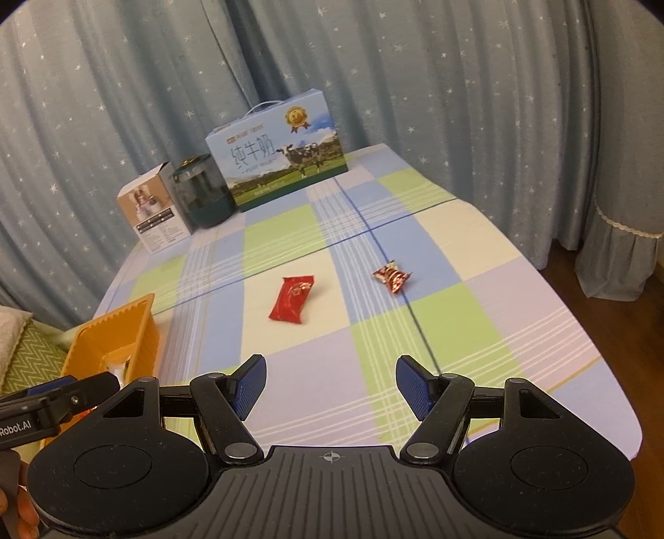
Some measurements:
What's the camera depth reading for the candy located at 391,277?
385 mm.
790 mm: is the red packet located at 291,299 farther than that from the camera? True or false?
False.
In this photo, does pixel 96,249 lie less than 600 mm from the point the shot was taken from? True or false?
False.
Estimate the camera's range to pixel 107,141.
677 mm.
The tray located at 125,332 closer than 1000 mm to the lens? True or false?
True.
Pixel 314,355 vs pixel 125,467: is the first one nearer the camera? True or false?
False.
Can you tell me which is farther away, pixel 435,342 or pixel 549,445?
Pixel 435,342.
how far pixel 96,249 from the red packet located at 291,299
945 mm.
